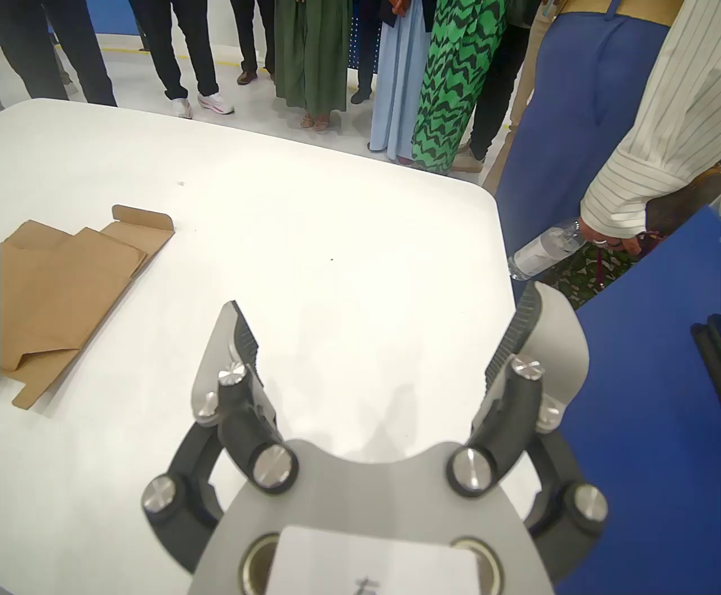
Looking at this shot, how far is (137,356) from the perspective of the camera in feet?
0.729

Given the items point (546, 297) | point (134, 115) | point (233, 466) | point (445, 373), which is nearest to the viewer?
point (546, 297)

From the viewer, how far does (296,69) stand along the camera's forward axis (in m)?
1.646

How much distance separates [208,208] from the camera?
0.349 metres

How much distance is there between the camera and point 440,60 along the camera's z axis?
1.142 metres

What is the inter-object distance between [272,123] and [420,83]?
1.117 metres

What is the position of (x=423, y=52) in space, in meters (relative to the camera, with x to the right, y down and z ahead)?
(0.259, -1.176, 1.354)

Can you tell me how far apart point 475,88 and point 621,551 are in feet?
4.866

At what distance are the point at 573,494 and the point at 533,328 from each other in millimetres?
43

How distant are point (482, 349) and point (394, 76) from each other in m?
1.704

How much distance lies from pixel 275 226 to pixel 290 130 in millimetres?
1932

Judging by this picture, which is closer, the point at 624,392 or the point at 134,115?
the point at 624,392

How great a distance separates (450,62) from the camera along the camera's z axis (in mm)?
1112

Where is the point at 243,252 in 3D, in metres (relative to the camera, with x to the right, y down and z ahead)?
(-0.152, -0.036, 0.313)

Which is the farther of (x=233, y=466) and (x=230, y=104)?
(x=230, y=104)

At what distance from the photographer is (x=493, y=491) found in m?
0.053

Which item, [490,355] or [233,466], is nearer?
[233,466]

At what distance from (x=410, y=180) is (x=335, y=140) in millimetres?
1716

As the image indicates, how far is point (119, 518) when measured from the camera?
0.511 ft

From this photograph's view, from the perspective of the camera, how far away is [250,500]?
2.05 inches

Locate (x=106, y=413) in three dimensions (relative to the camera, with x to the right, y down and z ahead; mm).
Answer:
(-211, 104, 192)

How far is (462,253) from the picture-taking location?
368 mm

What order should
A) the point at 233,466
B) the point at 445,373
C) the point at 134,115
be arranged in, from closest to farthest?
the point at 233,466
the point at 445,373
the point at 134,115
